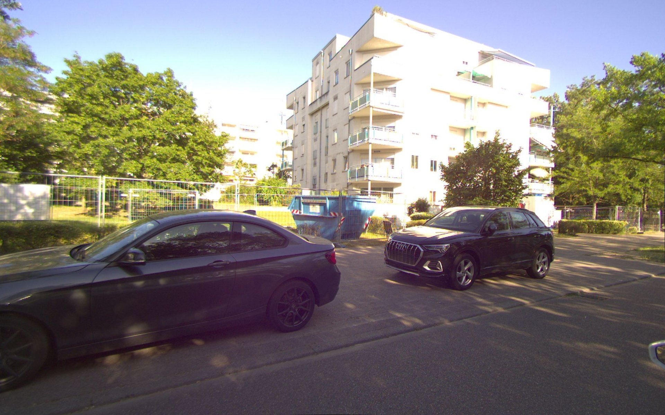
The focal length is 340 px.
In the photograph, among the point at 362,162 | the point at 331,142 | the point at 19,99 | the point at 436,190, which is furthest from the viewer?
the point at 331,142

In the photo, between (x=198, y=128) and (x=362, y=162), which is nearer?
(x=198, y=128)

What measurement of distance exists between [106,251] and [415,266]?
16.6 feet

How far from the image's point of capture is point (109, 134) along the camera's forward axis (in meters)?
20.0

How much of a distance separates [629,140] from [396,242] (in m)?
14.7

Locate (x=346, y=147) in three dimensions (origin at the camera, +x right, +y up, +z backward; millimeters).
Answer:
(1050, 5309, -30033)

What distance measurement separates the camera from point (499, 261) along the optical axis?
7149mm

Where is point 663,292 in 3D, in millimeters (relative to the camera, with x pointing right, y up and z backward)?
(6547, -1580, -6806)

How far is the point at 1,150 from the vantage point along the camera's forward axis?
20.2 meters

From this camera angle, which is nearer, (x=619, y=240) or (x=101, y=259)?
(x=101, y=259)

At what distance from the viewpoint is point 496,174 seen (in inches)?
662

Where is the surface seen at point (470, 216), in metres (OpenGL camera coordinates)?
(3.18, -0.15, -8.02)

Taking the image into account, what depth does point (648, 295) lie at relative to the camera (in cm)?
654

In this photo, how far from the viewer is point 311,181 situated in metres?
38.7

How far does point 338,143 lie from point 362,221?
18.6 metres

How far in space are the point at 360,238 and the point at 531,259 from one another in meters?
6.91

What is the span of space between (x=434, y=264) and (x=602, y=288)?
12.5 feet

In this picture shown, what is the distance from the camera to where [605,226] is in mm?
23824

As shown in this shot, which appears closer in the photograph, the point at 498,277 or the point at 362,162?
the point at 498,277

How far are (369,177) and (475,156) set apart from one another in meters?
9.98

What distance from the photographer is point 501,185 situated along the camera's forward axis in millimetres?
17717

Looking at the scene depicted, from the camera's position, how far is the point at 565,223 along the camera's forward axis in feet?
72.0

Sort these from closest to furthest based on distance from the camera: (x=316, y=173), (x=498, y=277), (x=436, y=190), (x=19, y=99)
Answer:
(x=498, y=277), (x=19, y=99), (x=436, y=190), (x=316, y=173)
